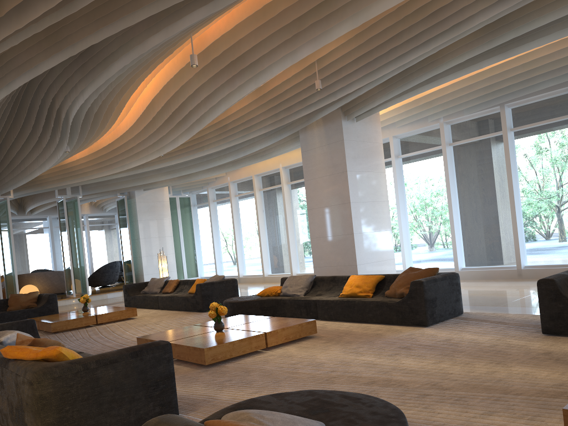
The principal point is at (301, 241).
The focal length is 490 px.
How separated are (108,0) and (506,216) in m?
8.34

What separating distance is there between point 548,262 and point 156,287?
8.81 meters

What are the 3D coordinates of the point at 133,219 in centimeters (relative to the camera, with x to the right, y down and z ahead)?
(-578, -74, 1701)

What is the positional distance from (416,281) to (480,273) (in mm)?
5075

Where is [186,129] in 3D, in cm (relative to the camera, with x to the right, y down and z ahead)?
(-234, -228, 1000)

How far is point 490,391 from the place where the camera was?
11.4 feet

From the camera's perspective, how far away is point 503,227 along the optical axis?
1025 cm

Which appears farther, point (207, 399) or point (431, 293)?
point (431, 293)

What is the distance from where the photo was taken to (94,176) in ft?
43.9

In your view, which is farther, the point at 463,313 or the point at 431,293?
the point at 463,313

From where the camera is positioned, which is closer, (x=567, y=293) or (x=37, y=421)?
(x=37, y=421)

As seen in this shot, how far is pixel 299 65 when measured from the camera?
7843 millimetres

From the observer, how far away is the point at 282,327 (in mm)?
5763

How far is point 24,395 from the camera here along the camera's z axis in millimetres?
3142

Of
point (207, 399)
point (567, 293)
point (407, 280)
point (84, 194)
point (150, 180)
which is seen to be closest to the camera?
point (207, 399)

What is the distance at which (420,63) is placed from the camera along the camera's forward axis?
297 inches

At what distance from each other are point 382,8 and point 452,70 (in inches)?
119

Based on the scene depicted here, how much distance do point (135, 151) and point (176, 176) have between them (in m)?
3.13

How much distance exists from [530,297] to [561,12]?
3972 mm

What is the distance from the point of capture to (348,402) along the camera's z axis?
260cm

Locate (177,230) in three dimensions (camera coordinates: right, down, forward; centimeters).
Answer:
(-461, -41, 1830)

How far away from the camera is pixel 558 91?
9.20 metres

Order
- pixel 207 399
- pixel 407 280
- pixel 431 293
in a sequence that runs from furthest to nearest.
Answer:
pixel 407 280
pixel 431 293
pixel 207 399
